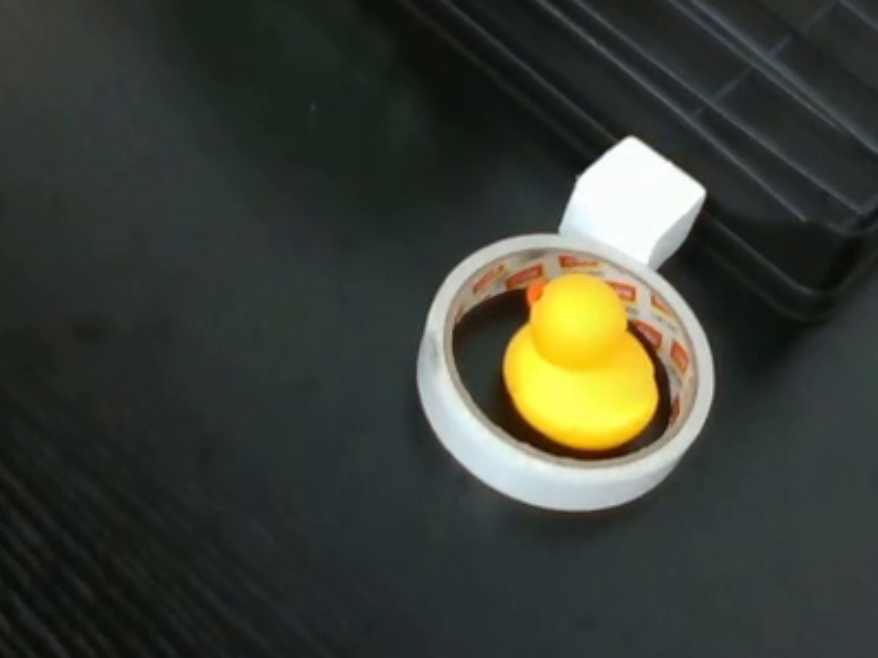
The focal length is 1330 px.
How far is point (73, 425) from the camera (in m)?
0.387
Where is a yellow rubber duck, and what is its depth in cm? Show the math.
Pixel: (576, 376)
Opposite edges: (536, 291), (616, 446)
Span in pixels = sqrt((616 - 536)^2 + (446 - 291)^2) = 174 px
Real span: about 5.4 cm
Depth = focal length * real span / span in pixels = 1330 * 5.4 / 174 = 41.3 cm
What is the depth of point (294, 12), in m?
0.492
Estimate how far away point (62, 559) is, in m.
0.366
